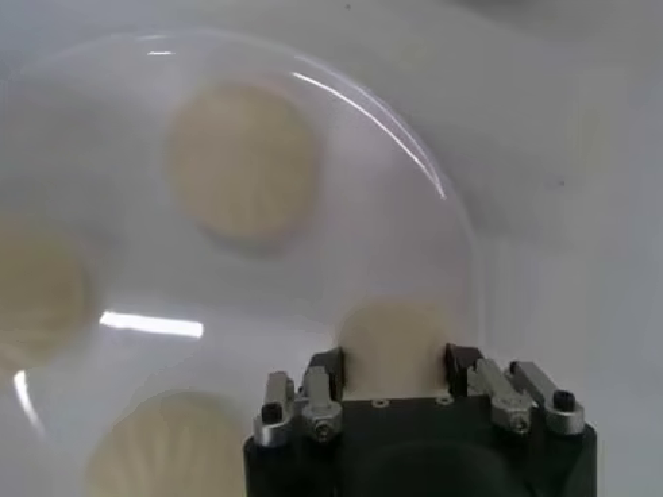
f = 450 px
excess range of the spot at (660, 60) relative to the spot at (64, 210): 0.043 m.
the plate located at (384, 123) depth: 0.267 m.
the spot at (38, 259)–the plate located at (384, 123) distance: 0.209 m.
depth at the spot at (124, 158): 0.263 m.
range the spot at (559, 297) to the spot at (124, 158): 0.286 m.
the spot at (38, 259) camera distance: 0.260 m.
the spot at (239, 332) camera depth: 0.265 m.
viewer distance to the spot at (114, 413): 0.260 m.
